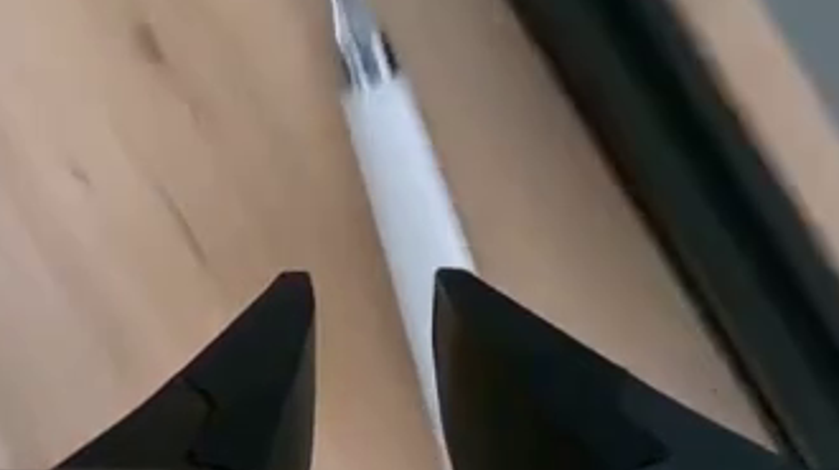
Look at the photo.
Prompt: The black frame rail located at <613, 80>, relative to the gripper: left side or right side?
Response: Right

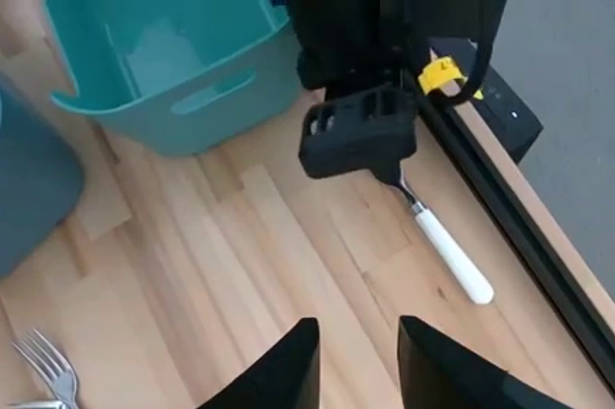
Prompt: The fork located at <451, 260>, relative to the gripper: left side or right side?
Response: Right

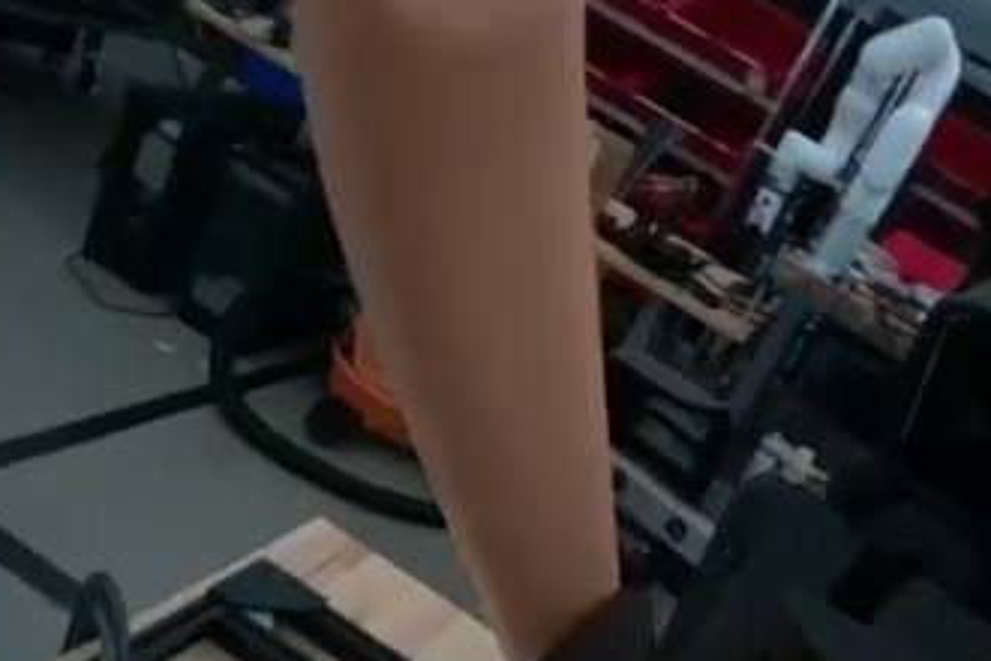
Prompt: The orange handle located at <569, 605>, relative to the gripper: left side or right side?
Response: Left

